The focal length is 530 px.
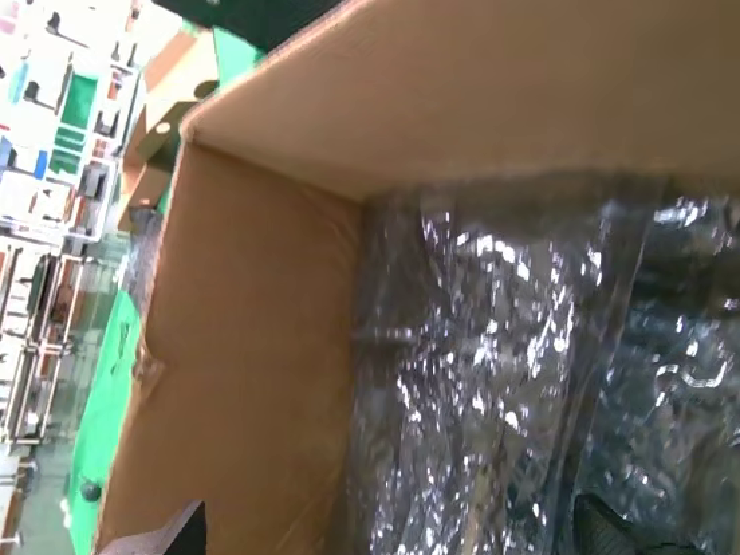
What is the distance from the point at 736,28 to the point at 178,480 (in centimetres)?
25.4

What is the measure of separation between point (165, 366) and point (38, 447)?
756.8 cm

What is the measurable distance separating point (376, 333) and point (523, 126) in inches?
5.52

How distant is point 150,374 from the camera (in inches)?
9.10

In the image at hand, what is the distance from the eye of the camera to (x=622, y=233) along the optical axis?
0.635ft

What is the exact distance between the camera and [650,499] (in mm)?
187

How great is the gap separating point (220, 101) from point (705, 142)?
164 millimetres

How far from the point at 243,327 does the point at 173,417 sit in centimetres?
5.1

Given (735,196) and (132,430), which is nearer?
(735,196)

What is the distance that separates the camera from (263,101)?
0.624 ft

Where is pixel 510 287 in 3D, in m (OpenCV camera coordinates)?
(0.059, 0.004, 0.223)

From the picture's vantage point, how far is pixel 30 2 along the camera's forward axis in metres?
5.996

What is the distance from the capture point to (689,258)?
187mm

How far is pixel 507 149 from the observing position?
18.9 cm

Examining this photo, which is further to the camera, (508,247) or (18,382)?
(18,382)

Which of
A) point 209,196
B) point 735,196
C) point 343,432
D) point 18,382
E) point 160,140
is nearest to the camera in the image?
point 735,196

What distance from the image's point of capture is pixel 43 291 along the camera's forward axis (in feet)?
19.093

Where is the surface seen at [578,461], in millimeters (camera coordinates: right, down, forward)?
(80, 71, 198)

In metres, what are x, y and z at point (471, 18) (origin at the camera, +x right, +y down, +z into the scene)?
(0.023, -0.059, 0.121)

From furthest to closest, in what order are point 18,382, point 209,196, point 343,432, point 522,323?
point 18,382 → point 343,432 → point 209,196 → point 522,323

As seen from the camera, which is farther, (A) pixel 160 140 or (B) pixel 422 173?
(A) pixel 160 140

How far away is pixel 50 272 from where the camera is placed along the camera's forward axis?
5881 millimetres

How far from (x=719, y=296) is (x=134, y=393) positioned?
0.778ft
